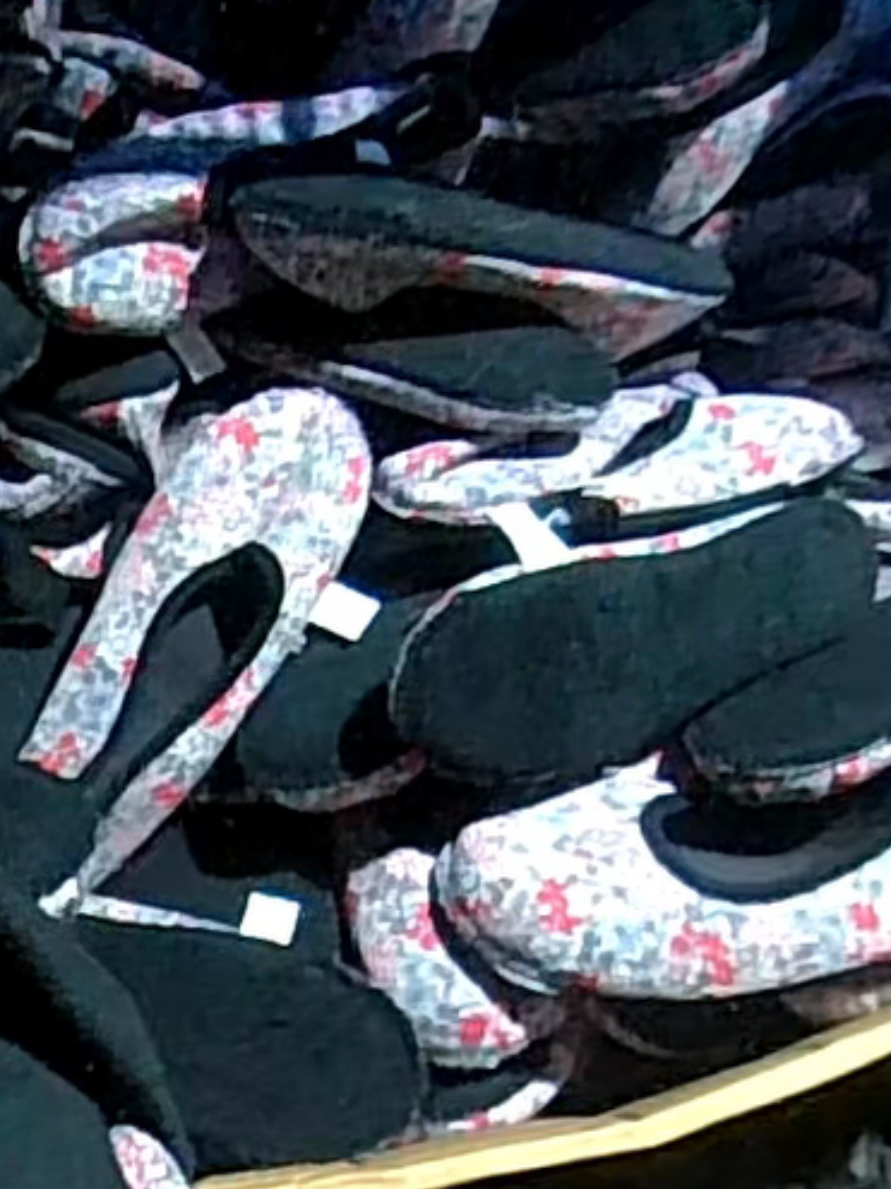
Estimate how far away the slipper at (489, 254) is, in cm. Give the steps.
Opposite edges: (227, 213), (726, 298)
Actual size across the view ≈ 24.7 cm
Size in pixels = √((726 − 227)² + (298 − 213)²) = 506 px
Focal length ≈ 1510 px
Depth = focal length × actual size ÷ size in pixels = 1510 × 24.7 ÷ 506 = 73.7 cm
